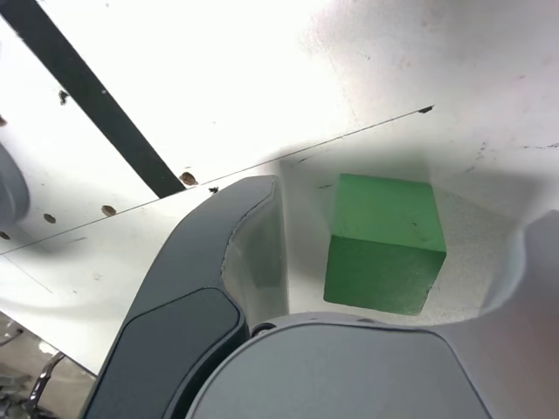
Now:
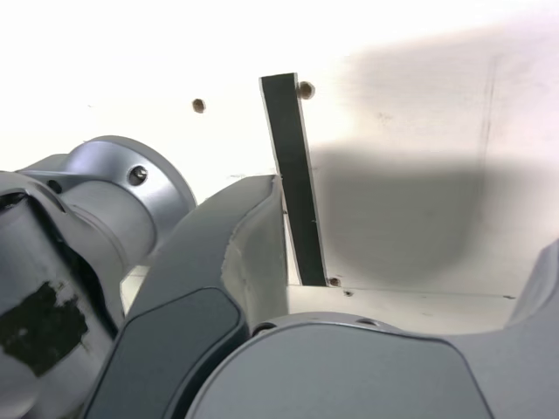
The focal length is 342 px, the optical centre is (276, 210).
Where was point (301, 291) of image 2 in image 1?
[165, 206]
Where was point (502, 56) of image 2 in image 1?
out of view
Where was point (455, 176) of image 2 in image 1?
out of view
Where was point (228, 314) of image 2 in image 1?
on the gripper
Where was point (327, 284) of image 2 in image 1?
[184, 185]
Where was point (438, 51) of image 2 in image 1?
out of view
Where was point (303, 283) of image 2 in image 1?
[159, 194]
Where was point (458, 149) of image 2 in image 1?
out of view
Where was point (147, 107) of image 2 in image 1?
out of view
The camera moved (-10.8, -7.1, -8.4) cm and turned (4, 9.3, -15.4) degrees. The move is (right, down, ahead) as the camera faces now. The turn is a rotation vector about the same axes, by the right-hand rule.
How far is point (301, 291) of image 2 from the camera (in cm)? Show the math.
Match in image 1: (165, 206)
Lens distortion: small
Without the rotation = (165, 206) rotated by (-4, -9.3, 15.4) degrees = (103, 191)
Disparity in x = 103 - 301 = -198 px
Pixels from centre = 103 - 276 = -173 px
Depth = (focal length × move right - pixels from centre × move ahead) / disparity = (342 × (-10.8) - (-173) × (-8.4)) / (-198) = (-3693.6 - 1453.2) / (-198) = -5146.8 / (-198) = 26.0 cm
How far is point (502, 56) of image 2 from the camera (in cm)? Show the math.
Match in image 1: out of view, so can't triangulate
Depth ≈ 15.1 cm
